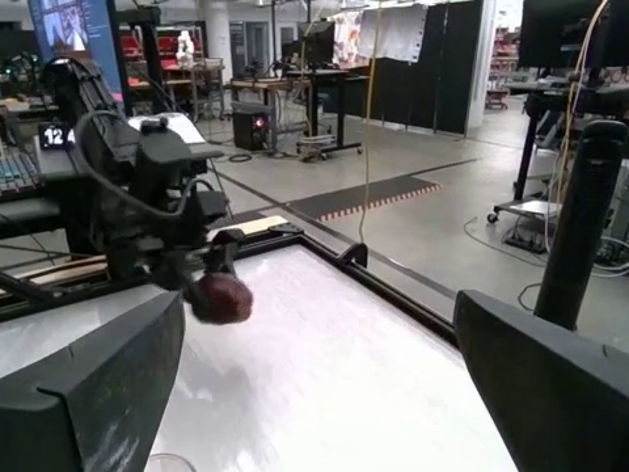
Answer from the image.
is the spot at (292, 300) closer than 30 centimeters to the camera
No.
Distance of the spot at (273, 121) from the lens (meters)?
Depth: 5.371 meters.
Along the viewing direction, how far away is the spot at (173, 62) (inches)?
Around 200.0 inches.
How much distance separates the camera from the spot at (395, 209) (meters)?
Looks like 3.579 meters.
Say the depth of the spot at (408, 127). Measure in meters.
Looks like 6.144 meters.
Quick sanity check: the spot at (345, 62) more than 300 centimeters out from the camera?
Yes.
